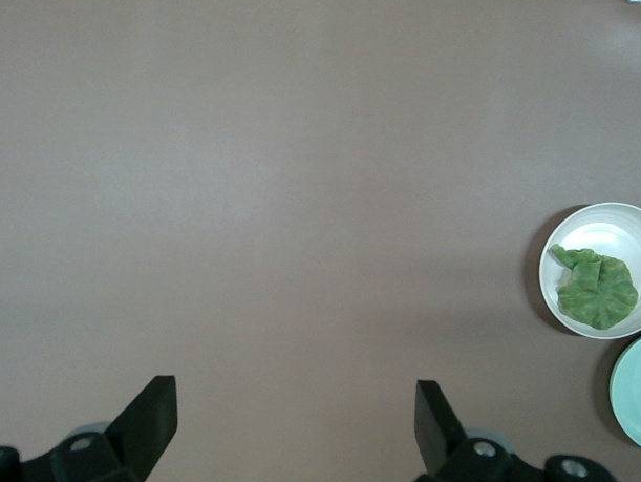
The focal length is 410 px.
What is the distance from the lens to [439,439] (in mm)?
117

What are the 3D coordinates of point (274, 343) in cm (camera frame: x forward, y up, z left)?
(61.5, -15.6, 7.0)

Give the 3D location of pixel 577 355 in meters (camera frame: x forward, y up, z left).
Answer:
(0.607, -0.173, -0.389)

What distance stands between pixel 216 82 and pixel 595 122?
0.557m

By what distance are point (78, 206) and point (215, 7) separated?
0.357 m

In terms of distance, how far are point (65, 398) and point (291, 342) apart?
36.4 cm

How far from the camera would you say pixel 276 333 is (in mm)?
614

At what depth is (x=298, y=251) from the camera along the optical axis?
60.7cm

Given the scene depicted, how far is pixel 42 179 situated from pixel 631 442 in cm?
97.7

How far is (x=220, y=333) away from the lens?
0.615m

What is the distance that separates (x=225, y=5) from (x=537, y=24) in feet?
1.484

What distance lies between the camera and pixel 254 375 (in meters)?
0.618

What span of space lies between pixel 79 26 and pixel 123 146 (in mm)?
183

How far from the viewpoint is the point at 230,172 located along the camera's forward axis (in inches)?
23.74

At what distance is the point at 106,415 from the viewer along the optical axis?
0.625m

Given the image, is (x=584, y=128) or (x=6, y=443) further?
(x=6, y=443)

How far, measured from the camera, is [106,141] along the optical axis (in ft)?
1.980

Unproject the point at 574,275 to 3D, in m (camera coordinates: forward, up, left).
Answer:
(0.592, -0.051, -0.374)

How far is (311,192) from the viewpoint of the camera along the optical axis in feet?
1.979
